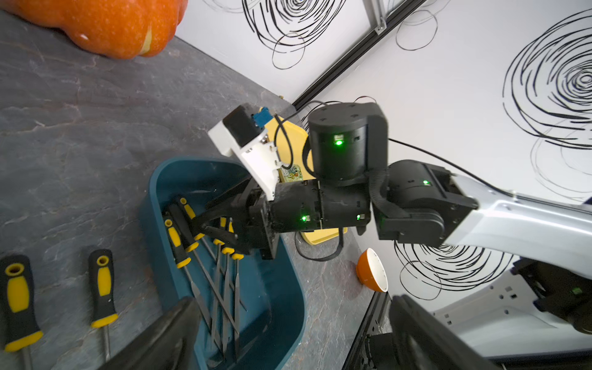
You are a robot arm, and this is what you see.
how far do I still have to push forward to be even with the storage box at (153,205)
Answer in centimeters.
about 10 cm
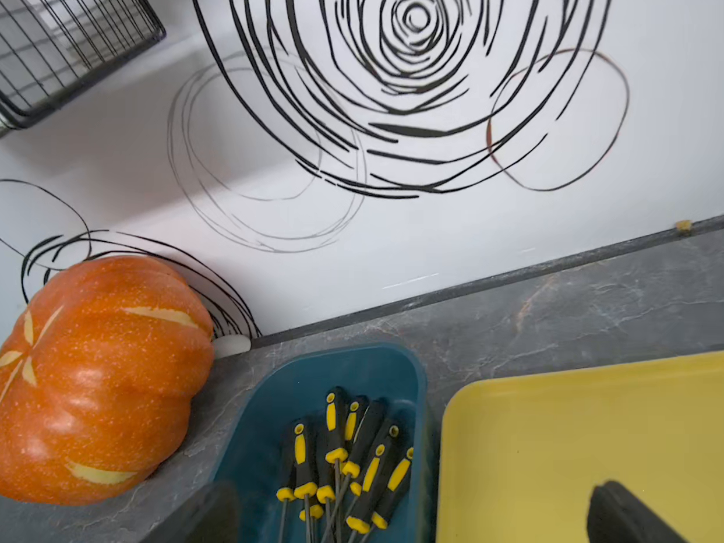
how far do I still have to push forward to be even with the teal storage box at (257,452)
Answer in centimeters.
about 17 cm
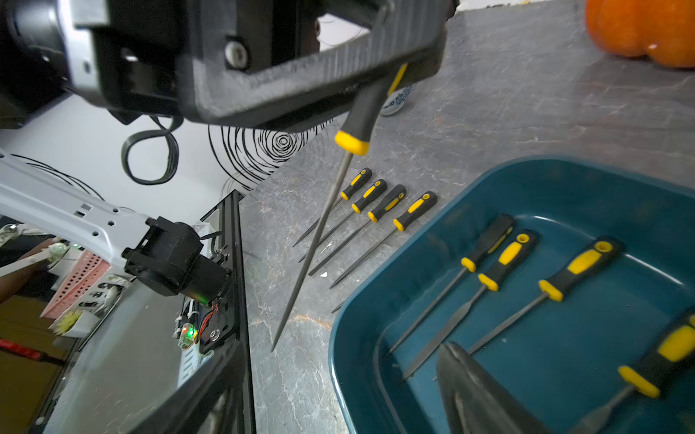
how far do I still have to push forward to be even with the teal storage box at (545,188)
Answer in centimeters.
about 14 cm
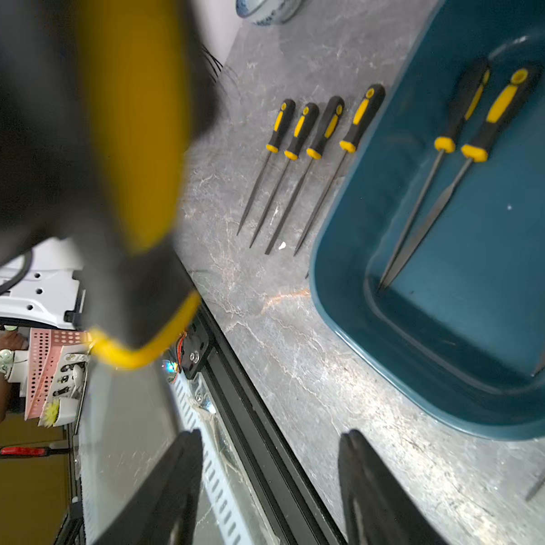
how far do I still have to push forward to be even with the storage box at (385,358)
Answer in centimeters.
about 8 cm
